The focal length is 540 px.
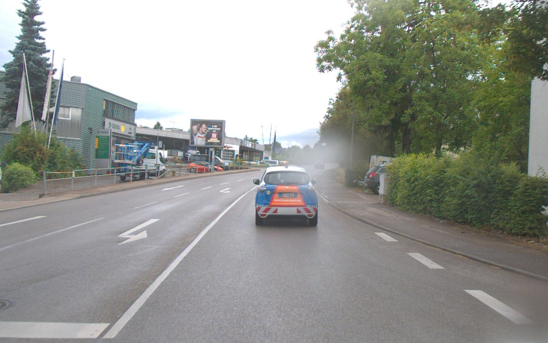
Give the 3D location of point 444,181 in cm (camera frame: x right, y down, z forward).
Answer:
(518, 29, 1622)

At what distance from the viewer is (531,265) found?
852cm

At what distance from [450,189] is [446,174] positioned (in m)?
0.88

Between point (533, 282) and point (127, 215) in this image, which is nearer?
point (533, 282)

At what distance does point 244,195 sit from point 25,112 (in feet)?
58.0

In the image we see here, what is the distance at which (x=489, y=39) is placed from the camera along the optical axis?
11321mm

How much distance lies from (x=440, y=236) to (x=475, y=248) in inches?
70.5

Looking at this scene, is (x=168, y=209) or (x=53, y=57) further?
(x=53, y=57)

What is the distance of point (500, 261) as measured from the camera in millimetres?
8764

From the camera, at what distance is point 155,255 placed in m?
9.60

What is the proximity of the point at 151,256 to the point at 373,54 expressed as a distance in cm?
3002

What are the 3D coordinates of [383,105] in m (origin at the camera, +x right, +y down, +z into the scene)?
(7.68, -4.42, 37.45)

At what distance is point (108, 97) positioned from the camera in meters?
47.9

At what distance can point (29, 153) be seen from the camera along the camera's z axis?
3377 centimetres

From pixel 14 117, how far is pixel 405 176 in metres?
28.0

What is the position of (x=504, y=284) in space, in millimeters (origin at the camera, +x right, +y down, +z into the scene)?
(3176, 1485, 7340)

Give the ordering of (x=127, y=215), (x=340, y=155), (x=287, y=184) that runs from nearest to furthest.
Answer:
(x=287, y=184) < (x=127, y=215) < (x=340, y=155)

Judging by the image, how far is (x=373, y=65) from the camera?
36566 millimetres

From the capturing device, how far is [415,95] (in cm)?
3481

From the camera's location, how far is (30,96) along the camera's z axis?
121ft

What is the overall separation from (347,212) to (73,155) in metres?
30.5

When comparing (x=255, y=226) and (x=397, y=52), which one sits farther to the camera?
(x=397, y=52)

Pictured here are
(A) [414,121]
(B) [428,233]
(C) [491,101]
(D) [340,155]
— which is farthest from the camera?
(D) [340,155]
